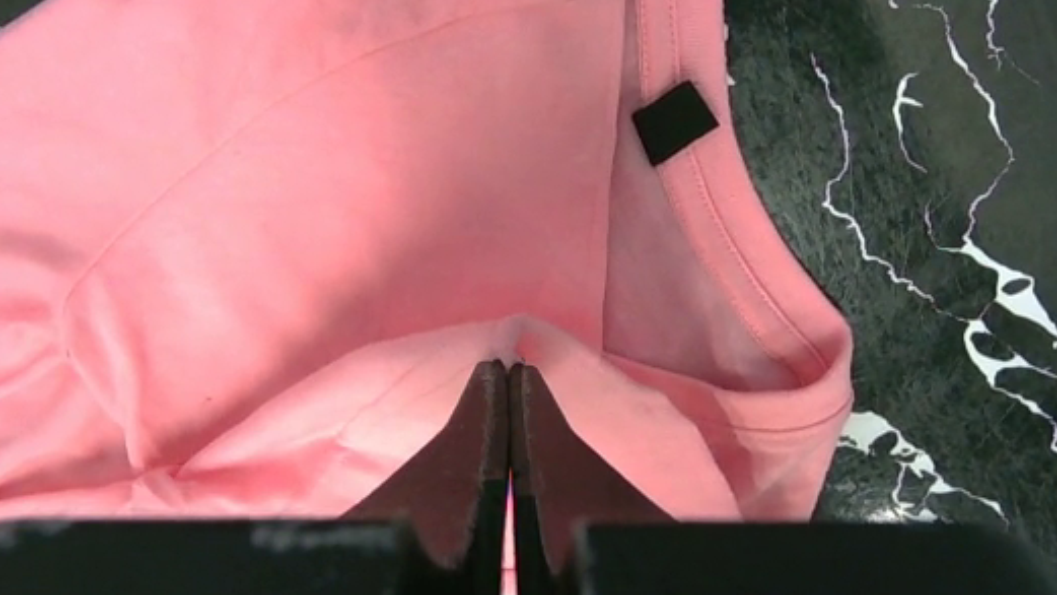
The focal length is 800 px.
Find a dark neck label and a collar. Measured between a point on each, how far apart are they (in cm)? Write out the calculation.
Dark neck label: at (674, 122), depth ≈ 21.4 cm
Collar: at (749, 232), depth ≈ 22.6 cm
Gap across the image ≈ 3.7 cm
Depth gap = 22.6 - 21.4 = 1.2 cm
Distance = sqrt(gap across the image^2 + depth gap^2) = sqrt(3.7^2 + 1.2^2) = 3.9 cm
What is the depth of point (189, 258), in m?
0.245
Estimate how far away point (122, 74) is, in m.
0.223
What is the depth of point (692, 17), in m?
0.205
